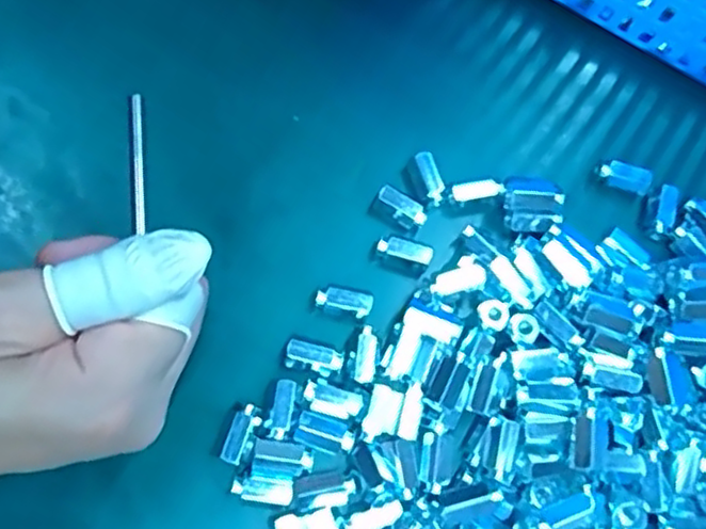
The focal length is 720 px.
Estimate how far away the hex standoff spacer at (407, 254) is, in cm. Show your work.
Opposite edges: (376, 246), (429, 264)
True size ≈ 2.2 cm
Apparent size = √((429 − 376)² + (264 − 246)²) = 56 px
Depth = focal length × true size / apparent size = 720 × 2.2 / 56 = 28.3 cm
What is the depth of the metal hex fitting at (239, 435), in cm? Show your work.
Opposite edges: (252, 405), (225, 462)
True size ≈ 2.3 cm
Apparent size = √((252 − 225)² + (462 − 405)²) = 63 px
Depth = focal length × true size / apparent size = 720 × 2.3 / 63 = 26.3 cm
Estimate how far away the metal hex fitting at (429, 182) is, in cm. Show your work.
Opposite edges: (421, 151), (438, 205)
True size ≈ 2.3 cm
Apparent size = √((438 − 421)² + (205 − 151)²) = 57 px
Depth = focal length × true size / apparent size = 720 × 2.3 / 57 = 29.1 cm
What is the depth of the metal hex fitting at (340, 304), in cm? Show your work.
Opposite edges: (314, 297), (372, 307)
True size ≈ 2.3 cm
Apparent size = √((372 − 314)² + (307 − 297)²) = 59 px
Depth = focal length × true size / apparent size = 720 × 2.3 / 59 = 28.1 cm
